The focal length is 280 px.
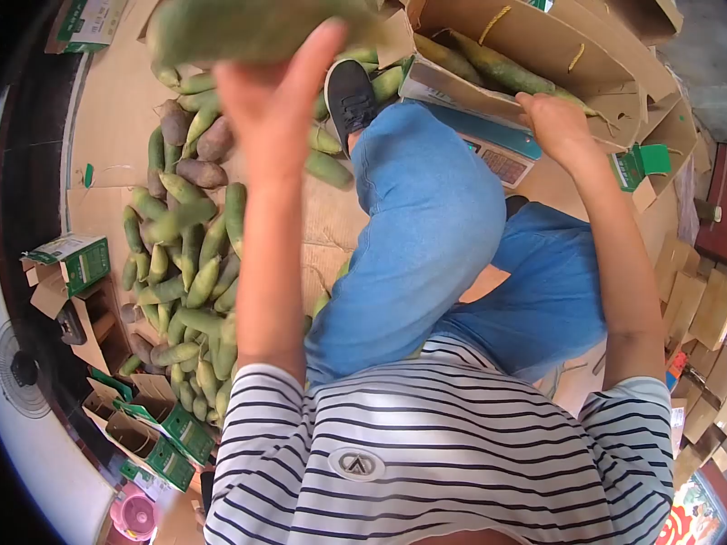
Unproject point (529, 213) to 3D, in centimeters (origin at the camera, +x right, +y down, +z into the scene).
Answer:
(32.0, -11.6, 46.5)

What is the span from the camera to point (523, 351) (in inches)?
13.69

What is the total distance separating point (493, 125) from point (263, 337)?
0.562 m

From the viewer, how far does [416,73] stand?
298 millimetres

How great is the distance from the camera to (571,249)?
30.7cm

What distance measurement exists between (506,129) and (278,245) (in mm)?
534

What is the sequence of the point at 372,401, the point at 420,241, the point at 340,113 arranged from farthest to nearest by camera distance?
the point at 340,113 → the point at 372,401 → the point at 420,241

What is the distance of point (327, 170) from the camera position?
584 mm

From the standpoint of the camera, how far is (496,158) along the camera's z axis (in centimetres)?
53.7

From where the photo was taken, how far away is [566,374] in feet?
2.590

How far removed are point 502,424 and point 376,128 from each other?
0.433 m

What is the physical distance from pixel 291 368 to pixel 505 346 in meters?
0.299

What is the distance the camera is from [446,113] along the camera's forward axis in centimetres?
48.0

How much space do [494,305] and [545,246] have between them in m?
0.124

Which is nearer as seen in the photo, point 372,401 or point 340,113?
point 372,401

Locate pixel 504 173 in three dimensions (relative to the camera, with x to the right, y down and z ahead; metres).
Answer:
(0.327, -0.235, 0.567)

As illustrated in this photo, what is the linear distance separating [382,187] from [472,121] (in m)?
0.392

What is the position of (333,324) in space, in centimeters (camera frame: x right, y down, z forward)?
(-3.7, 6.2, 33.1)

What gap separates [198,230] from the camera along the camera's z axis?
64.7 cm

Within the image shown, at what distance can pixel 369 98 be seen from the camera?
1.561 feet

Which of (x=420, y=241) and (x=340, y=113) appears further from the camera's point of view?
(x=340, y=113)

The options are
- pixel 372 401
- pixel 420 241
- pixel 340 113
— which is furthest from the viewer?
pixel 340 113
